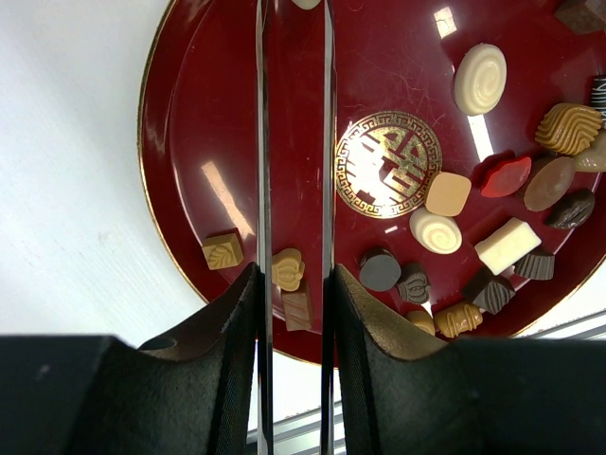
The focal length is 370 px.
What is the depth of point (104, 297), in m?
0.29
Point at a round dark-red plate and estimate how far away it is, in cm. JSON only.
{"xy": [401, 49], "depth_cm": 21.3}
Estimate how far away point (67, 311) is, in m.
0.29
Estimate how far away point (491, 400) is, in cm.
3.1
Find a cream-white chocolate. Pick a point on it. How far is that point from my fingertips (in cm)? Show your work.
Where the fingertips would meet: pixel (295, 275), depth ≈ 14.9 cm
Cream-white chocolate: pixel (514, 241), depth ≈ 24.0 cm
Forward = object depth - fingertip depth = 24.0 - 14.9 = 9.1 cm
Right of the fingertips ≈ 14.1 cm
Down from the fingertips ≈ -1.1 cm
Straight-line distance = √(forward² + right² + down²) = √(9.1² + 14.1² + (-1.1)²) = 16.8 cm
